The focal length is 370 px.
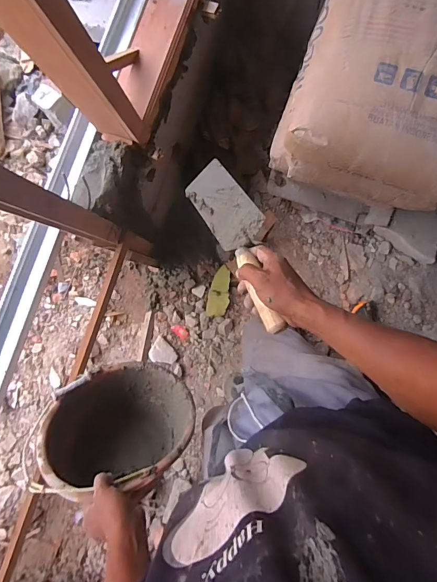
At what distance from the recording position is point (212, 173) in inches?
23.88

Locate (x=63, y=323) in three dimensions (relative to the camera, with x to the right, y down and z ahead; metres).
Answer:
(-0.568, 0.101, 1.449)

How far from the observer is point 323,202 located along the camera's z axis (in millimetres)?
1281

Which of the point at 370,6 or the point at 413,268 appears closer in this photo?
the point at 370,6

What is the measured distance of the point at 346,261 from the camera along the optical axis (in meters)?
1.366

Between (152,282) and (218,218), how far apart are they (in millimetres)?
853

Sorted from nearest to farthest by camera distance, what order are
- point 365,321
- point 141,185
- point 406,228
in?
point 365,321 → point 141,185 → point 406,228

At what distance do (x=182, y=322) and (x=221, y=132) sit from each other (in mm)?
722

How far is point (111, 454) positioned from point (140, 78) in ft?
2.886

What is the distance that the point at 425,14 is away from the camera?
56.1 centimetres

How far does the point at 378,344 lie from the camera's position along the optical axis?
44.1 cm

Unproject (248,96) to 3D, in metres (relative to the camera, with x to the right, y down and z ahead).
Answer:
(0.117, -0.750, 1.325)

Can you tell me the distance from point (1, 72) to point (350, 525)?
1905 millimetres

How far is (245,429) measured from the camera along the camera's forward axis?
666 millimetres

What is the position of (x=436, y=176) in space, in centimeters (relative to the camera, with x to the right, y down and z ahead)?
(40.4, -21.5, 64.0)

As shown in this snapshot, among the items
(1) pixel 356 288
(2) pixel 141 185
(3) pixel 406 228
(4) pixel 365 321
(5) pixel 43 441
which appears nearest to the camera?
(4) pixel 365 321

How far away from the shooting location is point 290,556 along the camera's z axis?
0.801ft

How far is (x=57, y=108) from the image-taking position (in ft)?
4.312

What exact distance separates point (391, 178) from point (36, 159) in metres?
1.366

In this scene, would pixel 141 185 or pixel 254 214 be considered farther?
pixel 141 185

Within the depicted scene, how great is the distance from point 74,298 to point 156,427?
698 millimetres

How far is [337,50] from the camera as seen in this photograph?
616 millimetres

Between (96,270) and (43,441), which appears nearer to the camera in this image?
(43,441)
